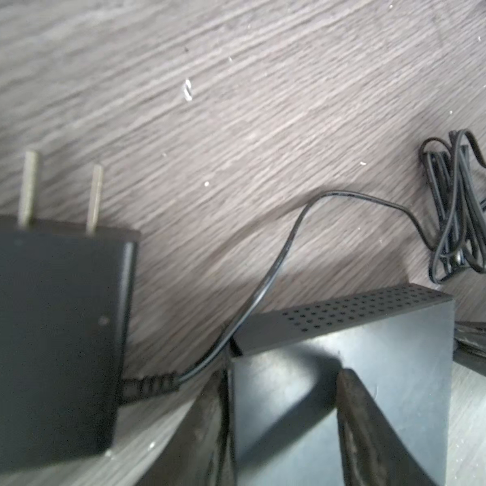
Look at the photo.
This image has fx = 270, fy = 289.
left or right of the gripper, the black power adapter?
Left.
